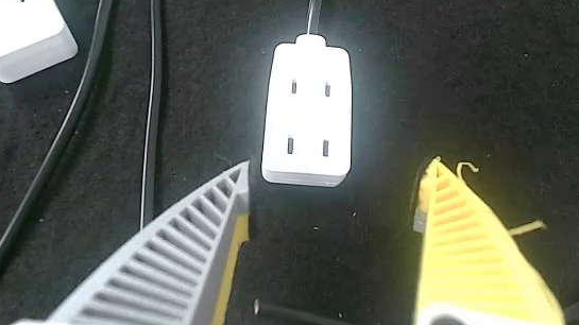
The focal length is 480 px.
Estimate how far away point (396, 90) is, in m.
0.205
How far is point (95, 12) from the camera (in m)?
0.192
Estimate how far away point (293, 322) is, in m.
0.161
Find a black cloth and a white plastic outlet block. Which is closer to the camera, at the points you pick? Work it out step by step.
Black cloth: pixel (489, 6), depth ≈ 23.2 cm
White plastic outlet block: pixel (307, 132), depth ≈ 16.4 cm
Comparison: 16.4 < 23.2
Answer: white plastic outlet block
